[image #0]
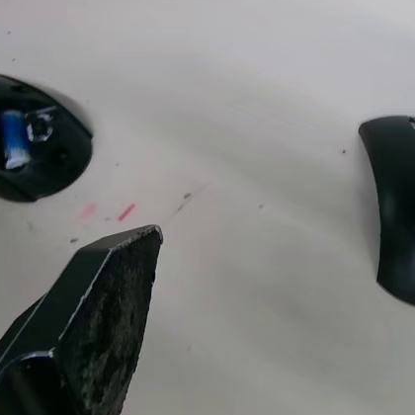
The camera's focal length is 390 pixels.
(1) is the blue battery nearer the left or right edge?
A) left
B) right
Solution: A
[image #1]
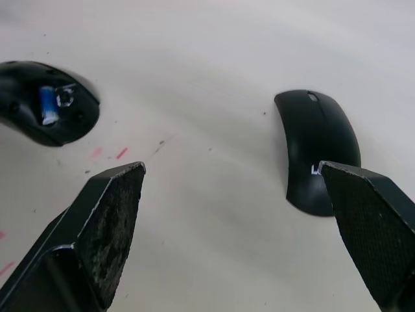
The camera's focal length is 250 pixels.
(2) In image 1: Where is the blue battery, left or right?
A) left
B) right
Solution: A
